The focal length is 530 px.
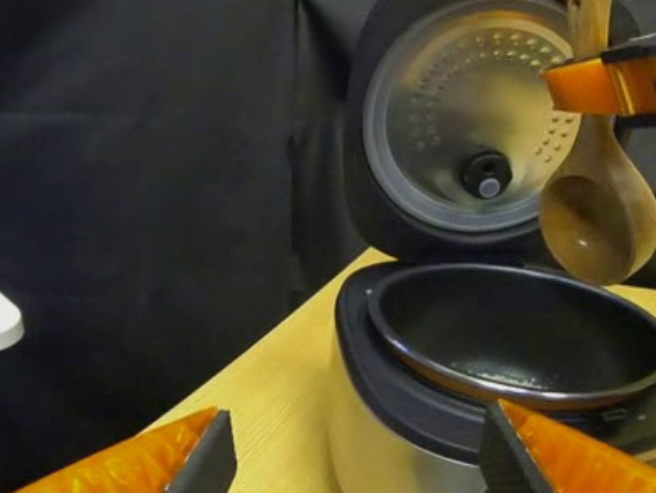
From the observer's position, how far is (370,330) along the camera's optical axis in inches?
10.50

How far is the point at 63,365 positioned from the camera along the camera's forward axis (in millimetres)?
830

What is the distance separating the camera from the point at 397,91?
30.8cm

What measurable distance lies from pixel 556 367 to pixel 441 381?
0.514 ft

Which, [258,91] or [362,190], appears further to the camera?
[258,91]

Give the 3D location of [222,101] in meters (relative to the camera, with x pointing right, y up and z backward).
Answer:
(-0.190, 0.286, -0.860)

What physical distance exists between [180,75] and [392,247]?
24.52 inches

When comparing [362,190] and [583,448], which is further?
[362,190]

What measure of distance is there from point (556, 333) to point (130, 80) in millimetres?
746

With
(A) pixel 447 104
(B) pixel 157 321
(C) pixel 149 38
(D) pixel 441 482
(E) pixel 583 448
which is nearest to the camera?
(E) pixel 583 448

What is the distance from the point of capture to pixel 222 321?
3.227 feet

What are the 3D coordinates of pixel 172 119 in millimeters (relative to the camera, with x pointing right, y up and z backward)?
(-268, 239, -819)

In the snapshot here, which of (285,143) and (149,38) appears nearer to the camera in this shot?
(149,38)

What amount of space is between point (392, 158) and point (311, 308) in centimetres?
28.7

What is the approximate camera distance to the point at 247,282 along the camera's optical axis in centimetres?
98.2

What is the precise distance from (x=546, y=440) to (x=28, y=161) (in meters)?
0.821

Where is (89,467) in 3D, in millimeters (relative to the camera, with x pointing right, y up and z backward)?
(-58, -61, -104)

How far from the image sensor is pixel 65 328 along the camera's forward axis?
0.818 m

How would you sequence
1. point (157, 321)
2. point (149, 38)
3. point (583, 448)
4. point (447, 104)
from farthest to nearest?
point (157, 321), point (149, 38), point (447, 104), point (583, 448)

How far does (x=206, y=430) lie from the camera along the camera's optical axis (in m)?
0.134

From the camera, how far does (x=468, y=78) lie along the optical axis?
310 millimetres

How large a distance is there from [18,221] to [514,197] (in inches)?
29.10

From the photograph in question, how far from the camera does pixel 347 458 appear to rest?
24.6 centimetres
